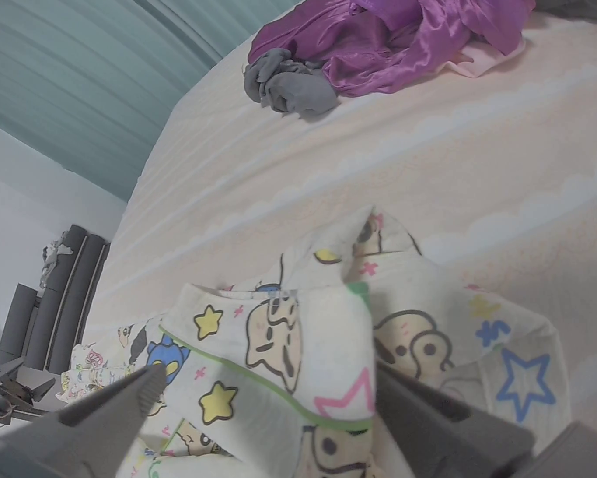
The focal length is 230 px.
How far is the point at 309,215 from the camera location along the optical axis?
6.13 inches

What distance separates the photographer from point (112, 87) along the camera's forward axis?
3.373 ft

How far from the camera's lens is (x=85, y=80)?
903 mm

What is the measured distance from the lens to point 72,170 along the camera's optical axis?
1382 millimetres

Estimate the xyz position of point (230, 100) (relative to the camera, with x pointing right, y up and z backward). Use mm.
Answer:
(-126, 281, -400)

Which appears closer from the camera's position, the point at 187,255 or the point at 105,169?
the point at 187,255

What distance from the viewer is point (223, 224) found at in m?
0.203

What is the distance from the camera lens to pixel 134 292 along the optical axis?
0.825 feet

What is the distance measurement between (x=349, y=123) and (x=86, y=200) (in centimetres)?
230.5

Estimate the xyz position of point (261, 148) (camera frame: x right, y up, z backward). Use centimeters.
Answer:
(-3.7, 9.8, -23.3)

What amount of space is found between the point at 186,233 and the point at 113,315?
213 mm

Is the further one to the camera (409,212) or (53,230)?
(53,230)

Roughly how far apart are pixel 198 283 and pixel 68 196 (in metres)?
2.212

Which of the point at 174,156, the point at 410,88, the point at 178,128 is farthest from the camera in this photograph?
the point at 178,128

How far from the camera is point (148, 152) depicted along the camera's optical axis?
59.73 inches

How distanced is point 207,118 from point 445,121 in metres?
0.452

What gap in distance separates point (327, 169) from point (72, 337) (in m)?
1.998

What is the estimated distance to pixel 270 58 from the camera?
0.203 m

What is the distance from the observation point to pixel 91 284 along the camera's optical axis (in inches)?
51.45

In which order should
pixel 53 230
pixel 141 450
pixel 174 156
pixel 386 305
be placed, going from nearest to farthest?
pixel 386 305 → pixel 141 450 → pixel 174 156 → pixel 53 230

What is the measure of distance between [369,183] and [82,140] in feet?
7.175

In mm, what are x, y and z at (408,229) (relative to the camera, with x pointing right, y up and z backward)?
(58, 5, -116)

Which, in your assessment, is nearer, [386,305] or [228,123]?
[386,305]
